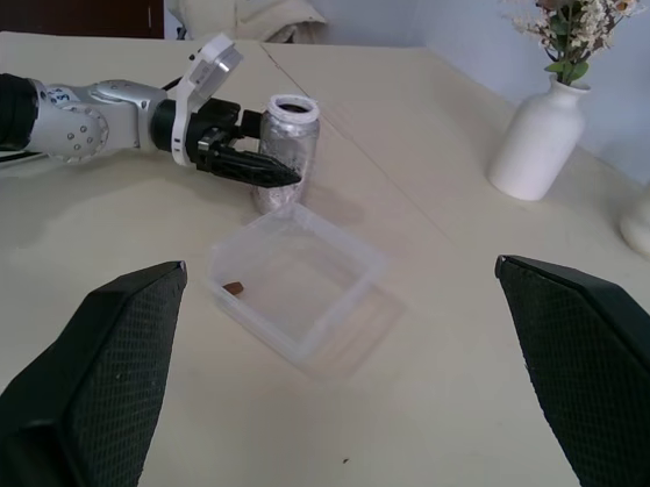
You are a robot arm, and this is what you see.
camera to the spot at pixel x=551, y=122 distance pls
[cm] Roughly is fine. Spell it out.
fifty-three centimetres
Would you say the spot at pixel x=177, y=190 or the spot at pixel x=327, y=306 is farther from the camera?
the spot at pixel x=177, y=190
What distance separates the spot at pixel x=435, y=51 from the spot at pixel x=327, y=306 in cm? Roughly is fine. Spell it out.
eighty-three centimetres
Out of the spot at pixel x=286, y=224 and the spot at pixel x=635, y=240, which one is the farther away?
the spot at pixel x=635, y=240
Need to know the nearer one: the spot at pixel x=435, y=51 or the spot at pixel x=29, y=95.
the spot at pixel x=29, y=95
